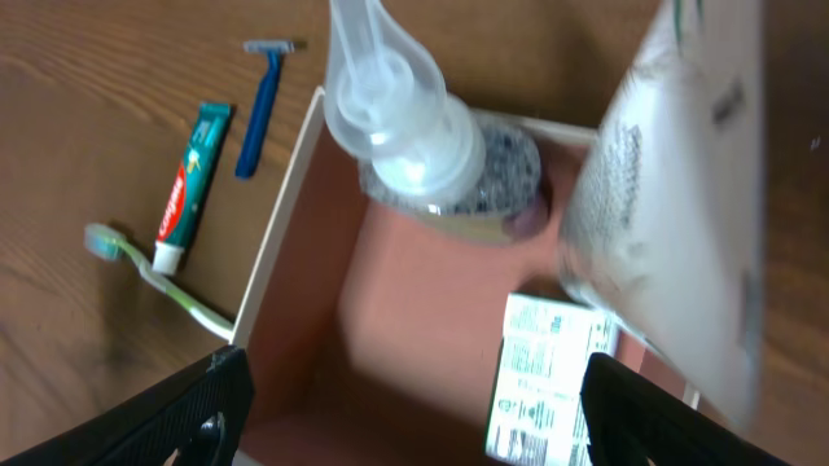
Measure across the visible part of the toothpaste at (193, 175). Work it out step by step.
Actual size ≈ 14.6 cm
Endpoints: (163, 273), (216, 104)
Apparent size = √((216 − 163)² + (273 − 104)²) = 177 px
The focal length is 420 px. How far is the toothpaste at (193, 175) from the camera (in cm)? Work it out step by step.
Distance from the camera = focal length × actual size ÷ apparent size = 420 × 14.6 ÷ 177 = 34.6 cm
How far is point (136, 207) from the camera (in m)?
0.371
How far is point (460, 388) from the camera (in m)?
0.253
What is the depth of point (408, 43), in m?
0.119
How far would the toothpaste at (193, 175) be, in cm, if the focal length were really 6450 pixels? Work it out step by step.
Distance from the camera = focal length × actual size ÷ apparent size = 6450 × 14.6 ÷ 177 = 532.0 cm
